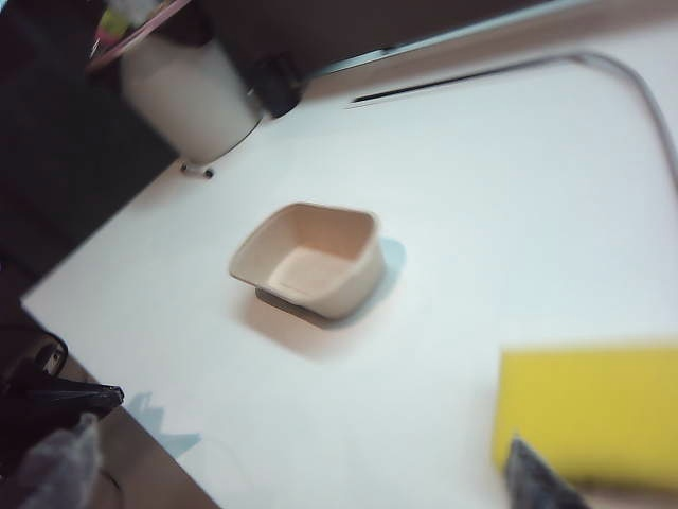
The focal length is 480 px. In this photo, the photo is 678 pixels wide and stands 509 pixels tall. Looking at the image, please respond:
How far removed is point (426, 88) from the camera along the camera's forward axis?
68.1cm

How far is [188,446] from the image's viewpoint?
0.426m

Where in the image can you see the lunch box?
[360, 223]

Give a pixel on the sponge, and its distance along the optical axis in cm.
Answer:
(593, 407), 24.2 cm

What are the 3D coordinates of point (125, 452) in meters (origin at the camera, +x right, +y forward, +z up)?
(-0.211, 0.466, -0.192)

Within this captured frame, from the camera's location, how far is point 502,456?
9.84 inches

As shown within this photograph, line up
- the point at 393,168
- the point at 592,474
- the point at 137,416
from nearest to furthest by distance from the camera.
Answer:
the point at 592,474, the point at 137,416, the point at 393,168

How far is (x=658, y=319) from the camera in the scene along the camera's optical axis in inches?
11.20

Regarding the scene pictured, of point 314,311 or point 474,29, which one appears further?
point 474,29

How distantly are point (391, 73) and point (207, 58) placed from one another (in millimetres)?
351

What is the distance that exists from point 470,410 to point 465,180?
24.5cm

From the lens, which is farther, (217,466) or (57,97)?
(57,97)

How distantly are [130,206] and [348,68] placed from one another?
0.581 m

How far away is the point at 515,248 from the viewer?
382mm

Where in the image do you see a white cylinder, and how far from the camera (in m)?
(192, 95), 0.900 m

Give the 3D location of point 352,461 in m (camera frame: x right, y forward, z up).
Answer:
(0.005, 0.330, -0.143)

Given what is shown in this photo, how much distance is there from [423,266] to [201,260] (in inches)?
15.02

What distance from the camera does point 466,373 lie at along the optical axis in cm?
32.9

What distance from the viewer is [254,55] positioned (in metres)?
1.056

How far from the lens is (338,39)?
0.893 meters
